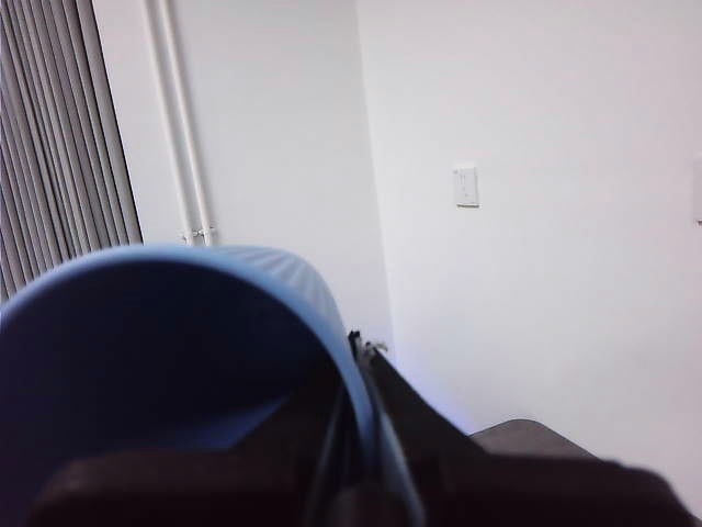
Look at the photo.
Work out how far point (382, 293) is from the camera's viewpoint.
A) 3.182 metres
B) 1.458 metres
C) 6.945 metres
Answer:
B
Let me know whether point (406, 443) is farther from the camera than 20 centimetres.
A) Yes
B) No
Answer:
B
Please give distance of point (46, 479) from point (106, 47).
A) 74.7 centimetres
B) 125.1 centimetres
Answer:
B
